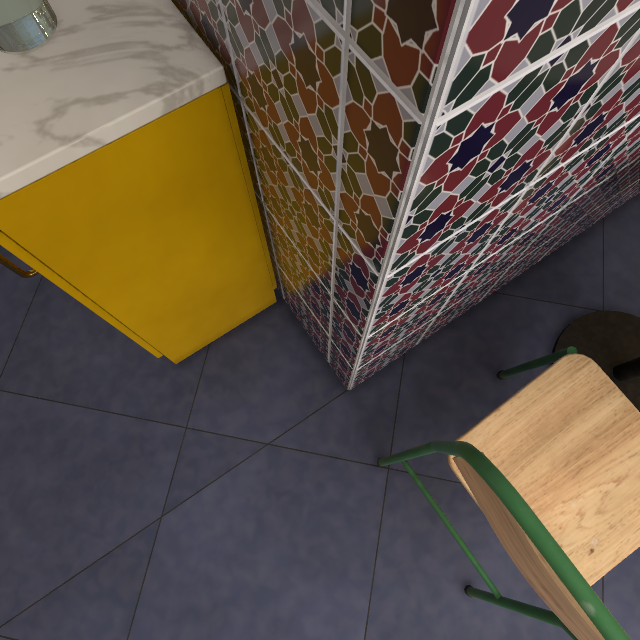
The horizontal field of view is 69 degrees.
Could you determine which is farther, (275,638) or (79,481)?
(79,481)

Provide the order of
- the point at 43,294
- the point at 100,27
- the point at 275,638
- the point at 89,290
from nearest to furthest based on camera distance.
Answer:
the point at 100,27
the point at 89,290
the point at 275,638
the point at 43,294

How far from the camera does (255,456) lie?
4.411ft

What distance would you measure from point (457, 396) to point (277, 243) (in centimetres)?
72.5

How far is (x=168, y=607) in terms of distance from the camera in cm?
122.4

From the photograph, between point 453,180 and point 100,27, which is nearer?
point 453,180

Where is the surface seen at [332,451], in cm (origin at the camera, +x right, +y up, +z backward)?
(3.6, -38.0, -134.8)

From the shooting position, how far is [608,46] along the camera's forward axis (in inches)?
16.24

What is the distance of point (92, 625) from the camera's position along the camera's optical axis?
1.212 m

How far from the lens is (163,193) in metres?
0.783

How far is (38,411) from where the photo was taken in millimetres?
1389

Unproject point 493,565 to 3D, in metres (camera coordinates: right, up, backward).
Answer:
(0.466, -0.659, -1.252)

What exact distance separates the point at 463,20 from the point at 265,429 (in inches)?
48.46

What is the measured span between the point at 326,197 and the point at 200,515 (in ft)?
3.401

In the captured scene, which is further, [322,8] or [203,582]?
[203,582]

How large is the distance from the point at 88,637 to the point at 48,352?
0.797 metres

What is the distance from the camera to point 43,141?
60.7 centimetres

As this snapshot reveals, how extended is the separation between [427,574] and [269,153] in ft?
3.719

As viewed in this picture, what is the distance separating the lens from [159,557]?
49.69 inches

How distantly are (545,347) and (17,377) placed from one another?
1.623m

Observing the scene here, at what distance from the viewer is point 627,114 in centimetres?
64.5

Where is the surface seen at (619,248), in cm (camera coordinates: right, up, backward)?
(99.5, 23.8, -155.0)

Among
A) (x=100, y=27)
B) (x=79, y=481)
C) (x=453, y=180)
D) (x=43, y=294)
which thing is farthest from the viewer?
(x=43, y=294)
